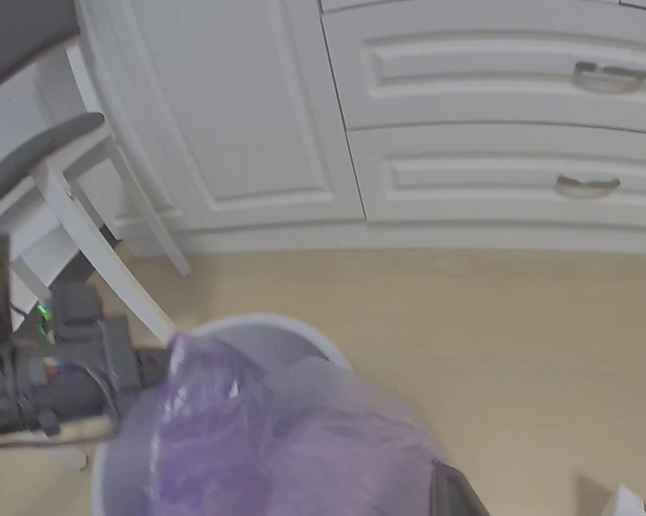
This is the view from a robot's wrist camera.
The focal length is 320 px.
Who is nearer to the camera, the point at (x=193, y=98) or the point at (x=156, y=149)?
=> point at (x=193, y=98)
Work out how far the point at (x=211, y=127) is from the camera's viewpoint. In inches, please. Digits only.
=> 23.9
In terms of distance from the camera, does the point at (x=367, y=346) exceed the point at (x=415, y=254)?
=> No
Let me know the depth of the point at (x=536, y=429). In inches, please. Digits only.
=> 12.2
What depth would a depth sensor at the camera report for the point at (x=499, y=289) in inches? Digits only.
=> 19.8
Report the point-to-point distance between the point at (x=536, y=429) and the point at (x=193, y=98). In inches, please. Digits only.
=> 30.1
